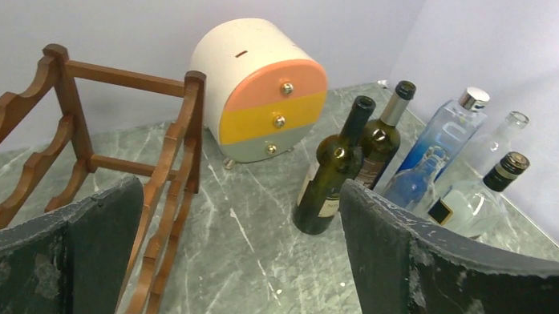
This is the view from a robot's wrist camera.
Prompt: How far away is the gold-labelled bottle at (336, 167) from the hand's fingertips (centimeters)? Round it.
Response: around 39 centimetres

